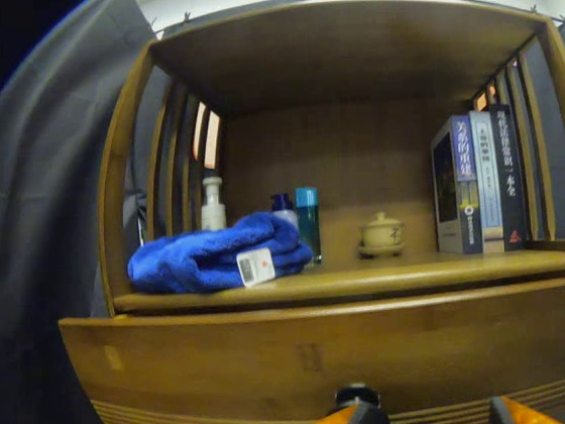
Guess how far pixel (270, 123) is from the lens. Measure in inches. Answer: 30.2
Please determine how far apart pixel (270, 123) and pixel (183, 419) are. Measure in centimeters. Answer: 69.7
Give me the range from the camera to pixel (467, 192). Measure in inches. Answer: 17.6
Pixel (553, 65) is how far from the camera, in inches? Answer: 11.9
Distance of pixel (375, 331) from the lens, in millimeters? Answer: 165
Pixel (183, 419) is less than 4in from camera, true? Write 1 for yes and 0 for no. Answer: 0
